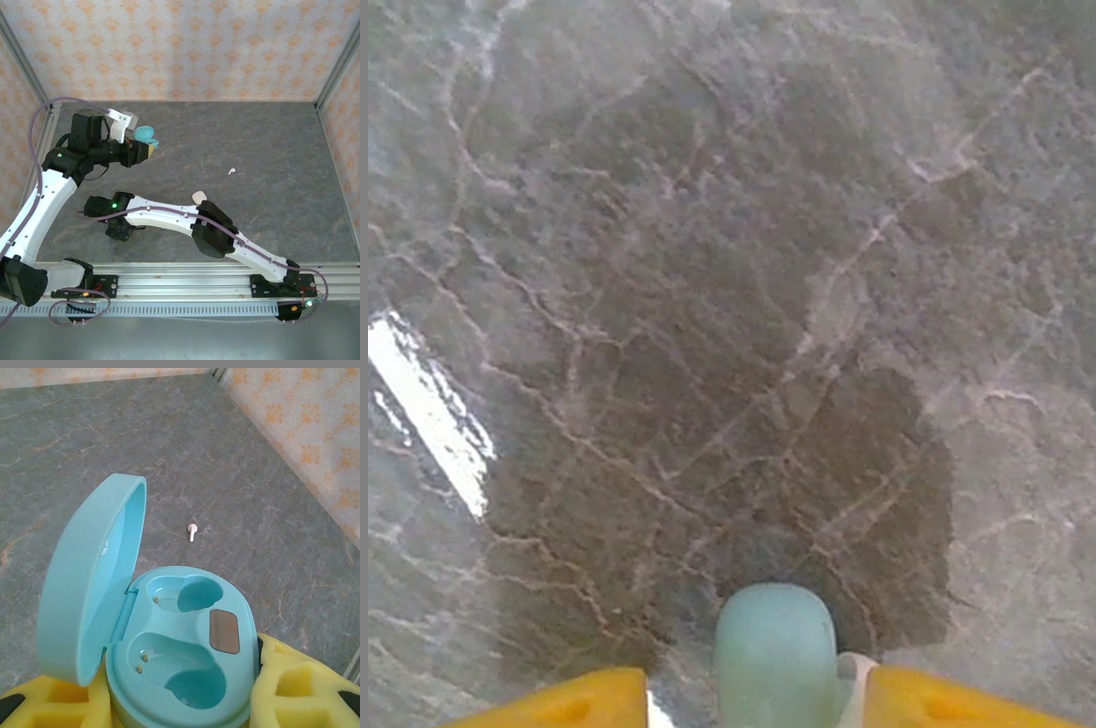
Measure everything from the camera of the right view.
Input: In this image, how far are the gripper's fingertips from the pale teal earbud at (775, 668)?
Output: 6 millimeters in a straight line.
